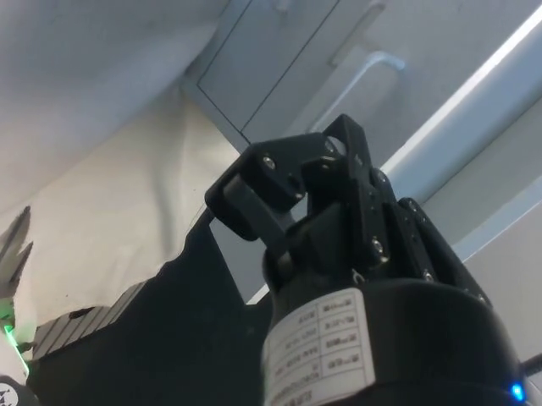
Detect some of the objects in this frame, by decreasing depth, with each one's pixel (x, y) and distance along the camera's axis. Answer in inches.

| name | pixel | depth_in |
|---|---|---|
| white cloth | [110, 205] | 27.6 |
| gray cabinet | [264, 41] | 20.5 |
| gray cabinet | [312, 68] | 19.6 |

